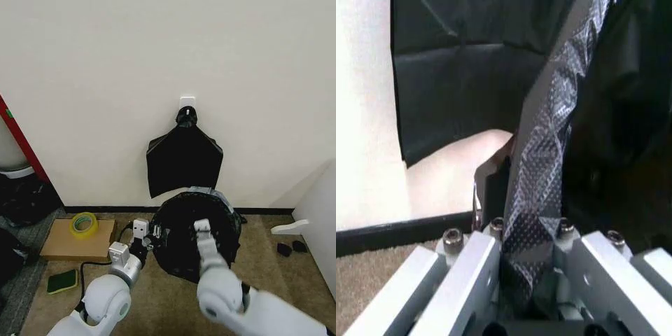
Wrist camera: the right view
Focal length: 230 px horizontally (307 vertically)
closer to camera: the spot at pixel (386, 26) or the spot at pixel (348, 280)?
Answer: Of the spot at pixel (386, 26) and the spot at pixel (348, 280), nearest the camera position is the spot at pixel (386, 26).
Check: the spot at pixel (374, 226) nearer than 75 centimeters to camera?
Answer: Yes
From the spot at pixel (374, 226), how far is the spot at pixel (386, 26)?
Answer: In the real scene, the spot at pixel (374, 226) and the spot at pixel (386, 26) are separated by 27.8 centimeters, point to point.
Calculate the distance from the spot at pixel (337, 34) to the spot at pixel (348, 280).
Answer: Taking depth into account, the spot at pixel (337, 34) and the spot at pixel (348, 280) are 32.0 centimeters apart.
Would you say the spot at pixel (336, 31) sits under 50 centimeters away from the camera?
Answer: Yes
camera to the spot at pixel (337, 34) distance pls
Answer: Along the camera's viewing axis, the spot at pixel (337, 34) is 25.5 centimeters out.
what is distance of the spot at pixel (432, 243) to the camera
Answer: The distance between the camera and the spot at pixel (432, 243) comes out to 48.8 centimeters.
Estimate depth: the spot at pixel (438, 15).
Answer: From the look of it, the spot at pixel (438, 15) is 25.5 centimeters from the camera.
